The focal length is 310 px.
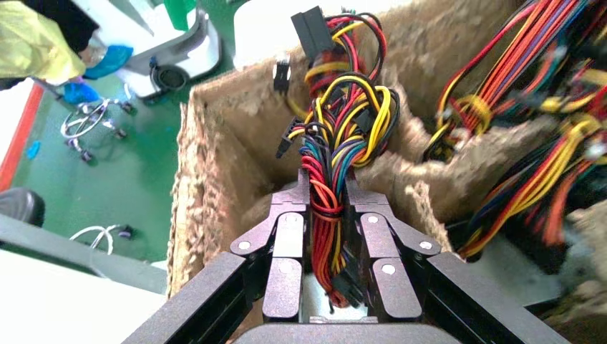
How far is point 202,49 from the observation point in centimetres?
175.8

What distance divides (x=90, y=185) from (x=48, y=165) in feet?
1.604

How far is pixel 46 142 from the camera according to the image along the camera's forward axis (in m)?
2.092

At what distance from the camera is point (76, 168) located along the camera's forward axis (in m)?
1.850

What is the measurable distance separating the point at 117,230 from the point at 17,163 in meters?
1.224

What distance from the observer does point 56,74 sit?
1.475 meters

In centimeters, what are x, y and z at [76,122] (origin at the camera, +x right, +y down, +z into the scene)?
(-152.3, -35.4, 206.0)

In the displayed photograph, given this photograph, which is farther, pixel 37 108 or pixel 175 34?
pixel 37 108

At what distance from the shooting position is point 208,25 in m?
1.851

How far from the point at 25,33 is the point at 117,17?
15.39 inches

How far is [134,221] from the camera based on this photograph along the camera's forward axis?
150.5cm

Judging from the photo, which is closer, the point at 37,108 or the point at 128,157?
the point at 128,157

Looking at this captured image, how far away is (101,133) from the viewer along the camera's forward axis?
195.4 cm

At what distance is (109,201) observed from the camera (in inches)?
63.87

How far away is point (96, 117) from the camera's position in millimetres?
2050

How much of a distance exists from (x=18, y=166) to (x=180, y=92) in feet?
4.052

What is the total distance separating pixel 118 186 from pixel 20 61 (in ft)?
2.249

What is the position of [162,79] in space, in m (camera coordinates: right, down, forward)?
(-0.840, -0.562, 1.828)

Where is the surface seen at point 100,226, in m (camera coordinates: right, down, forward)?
(-1.036, 0.256, 1.564)

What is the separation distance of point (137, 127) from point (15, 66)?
1.972 ft
